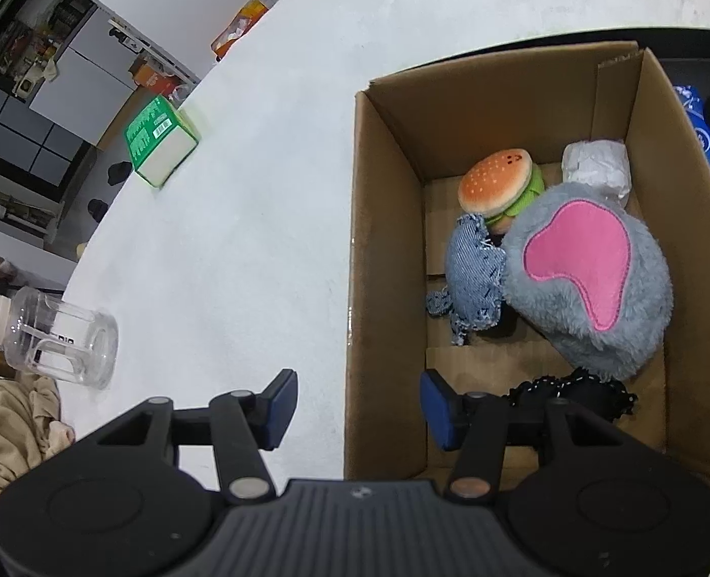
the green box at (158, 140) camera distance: 413 mm
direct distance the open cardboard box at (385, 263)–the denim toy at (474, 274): 38 mm
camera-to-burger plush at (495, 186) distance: 166 mm
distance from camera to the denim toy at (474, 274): 156 mm
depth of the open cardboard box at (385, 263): 158 mm
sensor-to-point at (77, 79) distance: 1561 mm
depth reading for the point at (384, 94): 159 mm
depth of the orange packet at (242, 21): 970 mm
